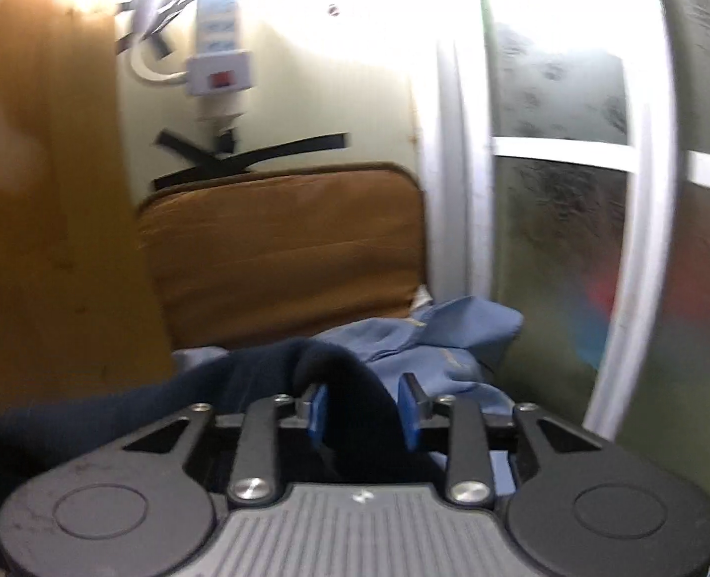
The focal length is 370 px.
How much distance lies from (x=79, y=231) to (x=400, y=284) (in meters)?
0.46

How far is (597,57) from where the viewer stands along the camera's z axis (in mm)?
208

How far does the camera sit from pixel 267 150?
44.3cm

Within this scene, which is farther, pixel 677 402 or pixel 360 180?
pixel 360 180

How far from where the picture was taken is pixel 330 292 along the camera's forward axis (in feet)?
1.68

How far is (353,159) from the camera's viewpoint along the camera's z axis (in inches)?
19.46

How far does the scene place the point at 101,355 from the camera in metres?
0.41

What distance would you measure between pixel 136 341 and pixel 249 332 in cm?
15.9

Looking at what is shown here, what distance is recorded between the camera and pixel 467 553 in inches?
1.59

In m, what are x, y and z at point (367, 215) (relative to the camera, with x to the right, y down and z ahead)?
(0.017, -0.103, 0.514)

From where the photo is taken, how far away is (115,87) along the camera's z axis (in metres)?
0.35

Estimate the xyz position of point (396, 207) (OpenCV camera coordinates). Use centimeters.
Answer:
(6.0, -11.8, 52.6)

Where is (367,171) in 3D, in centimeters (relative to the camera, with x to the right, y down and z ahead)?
(1.6, -16.5, 49.9)

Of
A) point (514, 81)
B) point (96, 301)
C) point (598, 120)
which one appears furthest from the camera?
point (96, 301)

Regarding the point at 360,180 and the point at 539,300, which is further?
the point at 360,180

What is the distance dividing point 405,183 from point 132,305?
415 millimetres

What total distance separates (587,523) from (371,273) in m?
0.50

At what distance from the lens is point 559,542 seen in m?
0.04

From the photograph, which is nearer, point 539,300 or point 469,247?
point 539,300

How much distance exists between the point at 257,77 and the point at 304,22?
0.11m

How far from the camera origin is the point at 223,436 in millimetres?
85

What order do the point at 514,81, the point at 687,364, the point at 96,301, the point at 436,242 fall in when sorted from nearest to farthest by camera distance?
the point at 687,364, the point at 514,81, the point at 96,301, the point at 436,242

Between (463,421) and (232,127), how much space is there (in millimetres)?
463
